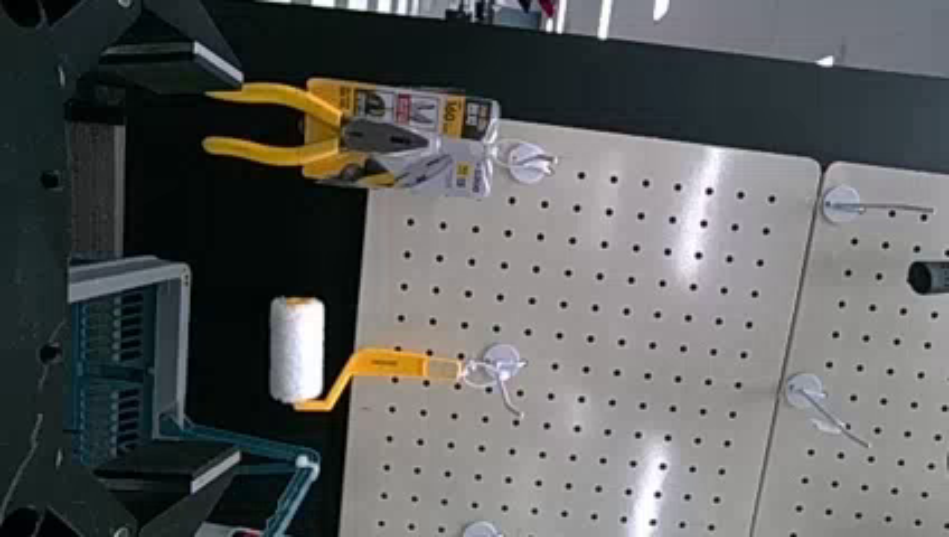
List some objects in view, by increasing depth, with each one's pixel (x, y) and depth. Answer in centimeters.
- yellow-handled pliers: [361, 135]; 33.6 cm
- white paint roller: [296, 323]; 38.2 cm
- white hook: [527, 162]; 41.9 cm
- white hook: [842, 204]; 42.8 cm
- white pegboard: [647, 287]; 43.8 cm
- white hook: [502, 363]; 44.0 cm
- white pegboard: [878, 347]; 44.6 cm
- white hook: [804, 392]; 44.6 cm

